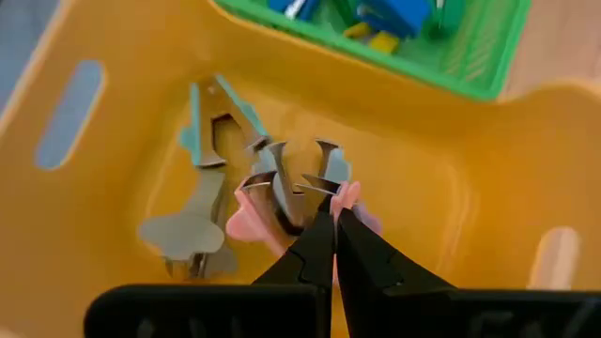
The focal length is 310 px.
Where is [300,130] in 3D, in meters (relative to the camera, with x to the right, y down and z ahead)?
(-0.002, -0.024, 0.180)

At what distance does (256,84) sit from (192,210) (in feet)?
0.28

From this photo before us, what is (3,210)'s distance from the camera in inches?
4.13

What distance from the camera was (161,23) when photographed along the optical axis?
13.6 centimetres

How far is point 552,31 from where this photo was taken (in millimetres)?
191

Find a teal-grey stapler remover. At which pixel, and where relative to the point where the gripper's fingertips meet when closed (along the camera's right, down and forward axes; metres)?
(203,178), offset (-0.061, -0.016, 0.044)

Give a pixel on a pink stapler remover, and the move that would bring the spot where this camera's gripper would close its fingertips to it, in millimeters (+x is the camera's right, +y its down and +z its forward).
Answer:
(281,211), offset (-21, 0, 35)

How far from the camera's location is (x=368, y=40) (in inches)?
6.97

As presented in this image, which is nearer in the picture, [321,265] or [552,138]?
[321,265]

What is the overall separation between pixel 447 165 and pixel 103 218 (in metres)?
0.18

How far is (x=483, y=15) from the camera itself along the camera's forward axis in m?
0.16

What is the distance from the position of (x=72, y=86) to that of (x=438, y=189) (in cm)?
18.3

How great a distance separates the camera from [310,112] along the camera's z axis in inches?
7.13

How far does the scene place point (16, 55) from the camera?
194mm

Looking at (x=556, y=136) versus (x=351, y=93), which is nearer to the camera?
(x=556, y=136)

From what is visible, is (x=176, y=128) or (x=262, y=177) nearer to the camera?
(x=262, y=177)

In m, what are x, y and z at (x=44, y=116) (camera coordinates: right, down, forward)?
(-0.097, -0.021, 0.113)

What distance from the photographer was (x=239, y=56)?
16.7cm

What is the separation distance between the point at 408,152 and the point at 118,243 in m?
0.16
